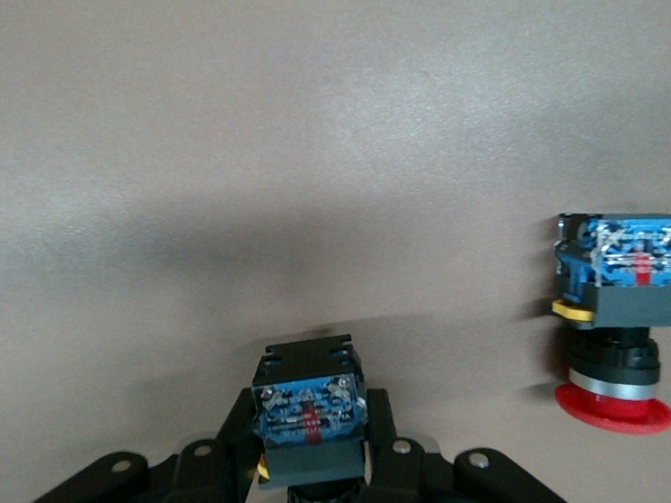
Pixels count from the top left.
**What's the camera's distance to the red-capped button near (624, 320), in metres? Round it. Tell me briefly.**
The distance from the camera to the red-capped button near (624, 320) is 0.15 m.

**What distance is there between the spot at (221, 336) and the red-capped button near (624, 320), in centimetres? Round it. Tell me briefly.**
The estimated distance from the red-capped button near (624, 320) to the spot at (221, 336) is 15 cm.

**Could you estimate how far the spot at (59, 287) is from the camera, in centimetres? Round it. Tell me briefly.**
The spot at (59, 287) has a depth from the camera of 18 cm.

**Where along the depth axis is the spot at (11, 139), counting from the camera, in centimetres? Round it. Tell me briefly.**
The spot at (11, 139) has a depth from the camera of 17 cm.

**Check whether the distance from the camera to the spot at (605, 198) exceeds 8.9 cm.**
Yes

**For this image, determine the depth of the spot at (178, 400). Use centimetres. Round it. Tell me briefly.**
The spot at (178, 400) sits 19 cm from the camera.

